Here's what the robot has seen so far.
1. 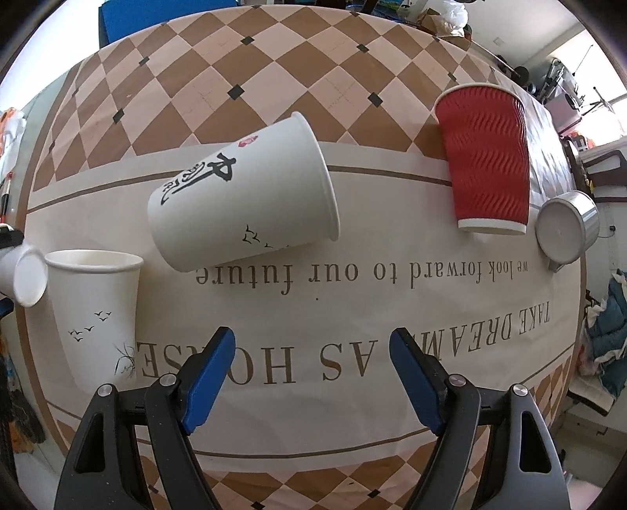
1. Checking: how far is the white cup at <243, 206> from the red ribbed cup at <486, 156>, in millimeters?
164 millimeters
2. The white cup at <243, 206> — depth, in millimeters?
99 millimeters
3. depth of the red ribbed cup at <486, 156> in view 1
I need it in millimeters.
125 millimeters
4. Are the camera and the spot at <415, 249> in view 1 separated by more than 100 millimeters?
Yep
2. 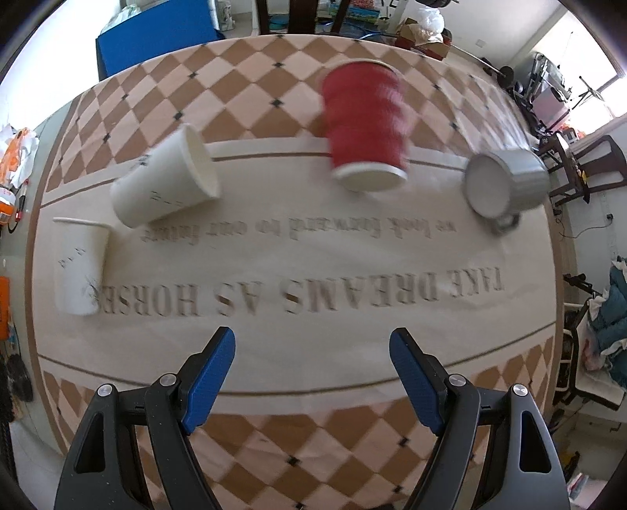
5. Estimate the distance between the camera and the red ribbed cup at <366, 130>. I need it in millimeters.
168 millimeters
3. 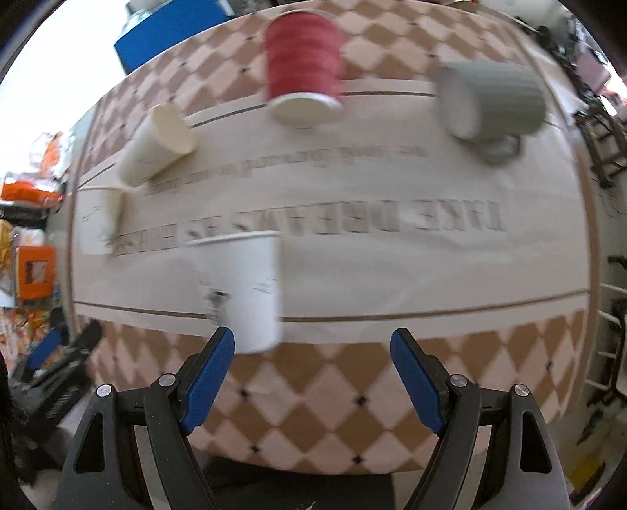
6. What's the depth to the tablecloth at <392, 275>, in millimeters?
204 millimeters
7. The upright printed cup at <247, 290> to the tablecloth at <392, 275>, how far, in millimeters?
123 millimeters
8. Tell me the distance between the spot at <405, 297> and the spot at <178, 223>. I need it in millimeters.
249 millimeters
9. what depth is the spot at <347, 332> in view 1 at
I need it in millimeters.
167 millimeters
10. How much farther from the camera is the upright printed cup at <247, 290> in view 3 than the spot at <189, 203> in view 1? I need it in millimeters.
67 millimeters
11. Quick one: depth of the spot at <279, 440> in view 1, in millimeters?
158 millimeters
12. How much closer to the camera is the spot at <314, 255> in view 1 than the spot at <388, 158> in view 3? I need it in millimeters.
38 millimeters
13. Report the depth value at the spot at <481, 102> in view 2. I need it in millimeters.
282 millimeters
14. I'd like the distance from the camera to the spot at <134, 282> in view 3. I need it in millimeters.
257 millimeters
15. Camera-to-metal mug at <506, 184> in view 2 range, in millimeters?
175 millimeters
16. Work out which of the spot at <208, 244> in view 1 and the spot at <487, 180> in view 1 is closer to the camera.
The spot at <208, 244> in view 1
